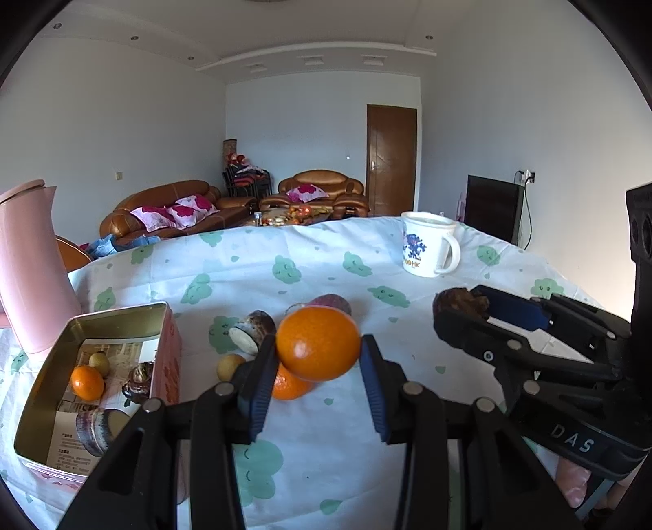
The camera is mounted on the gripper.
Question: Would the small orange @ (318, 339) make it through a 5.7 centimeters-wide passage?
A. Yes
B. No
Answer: A

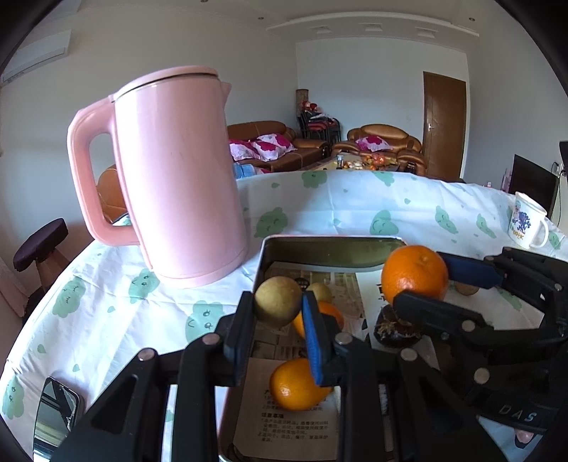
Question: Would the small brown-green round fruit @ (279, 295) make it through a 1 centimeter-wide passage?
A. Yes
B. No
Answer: B

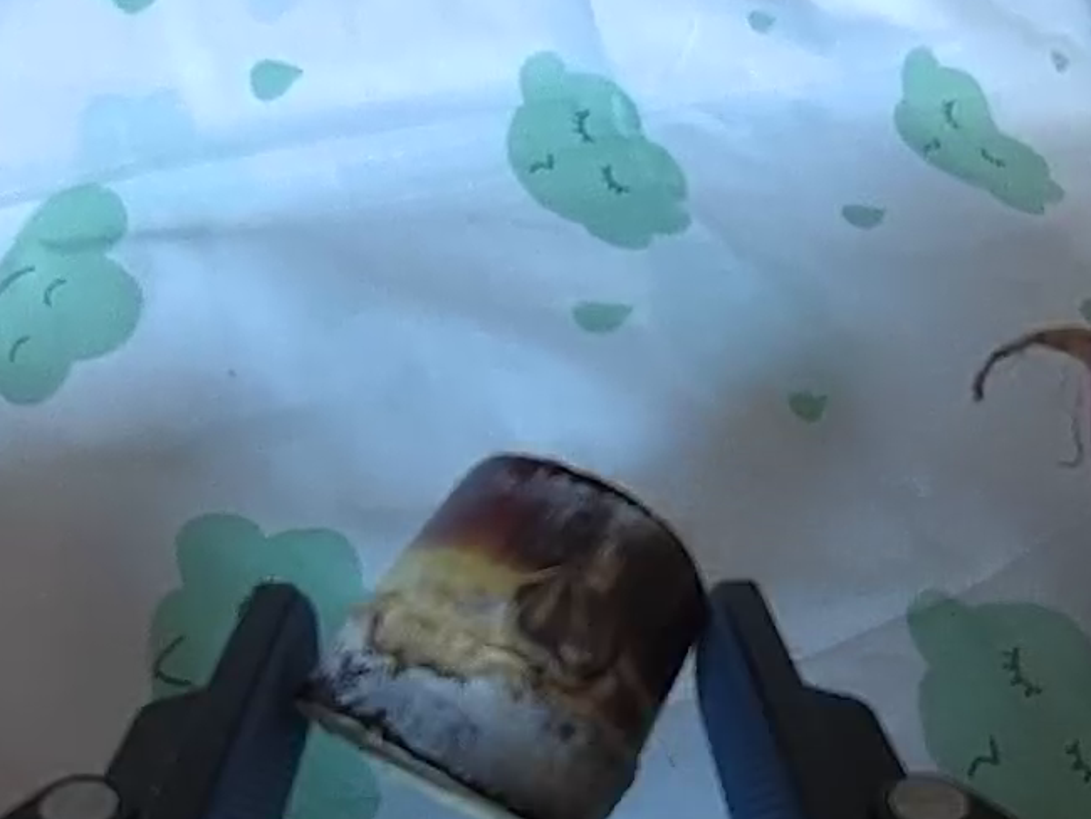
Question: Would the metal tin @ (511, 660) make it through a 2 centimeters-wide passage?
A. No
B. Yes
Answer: A

